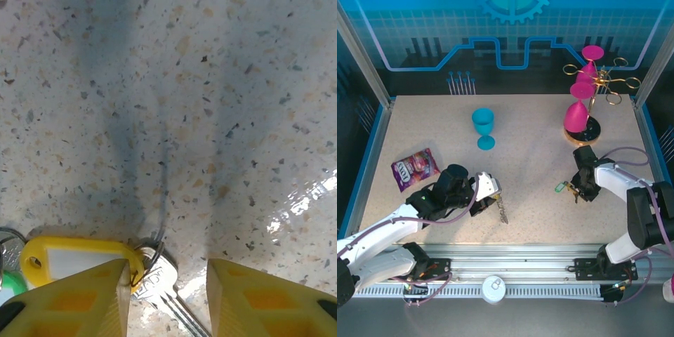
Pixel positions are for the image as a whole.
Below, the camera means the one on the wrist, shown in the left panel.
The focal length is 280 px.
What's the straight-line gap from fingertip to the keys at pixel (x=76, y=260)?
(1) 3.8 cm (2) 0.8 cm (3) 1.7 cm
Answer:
(1)
